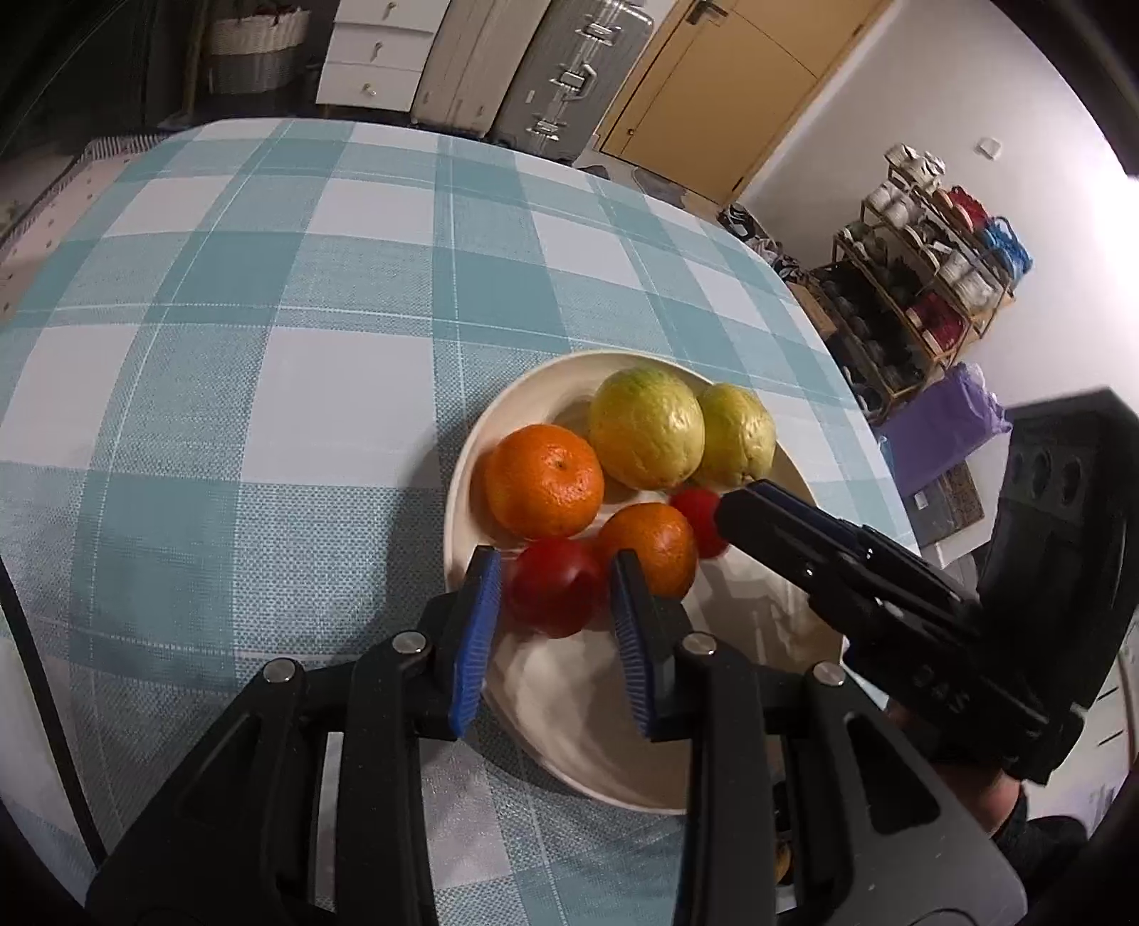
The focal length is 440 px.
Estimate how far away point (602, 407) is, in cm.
19.3
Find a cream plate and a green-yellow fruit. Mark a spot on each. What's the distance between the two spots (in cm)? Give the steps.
Cream plate: pixel (559, 692), depth ≈ 15.1 cm
Green-yellow fruit: pixel (646, 422), depth ≈ 18.1 cm
Offset across the image ≈ 11.2 cm
Depth offset = 18.1 - 15.1 = 3.0 cm
Straight-line distance = sqrt(offset across the image^2 + depth offset^2) = sqrt(11.2^2 + 3.0^2) = 11.6 cm
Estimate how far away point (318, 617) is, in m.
0.132
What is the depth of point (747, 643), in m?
0.198
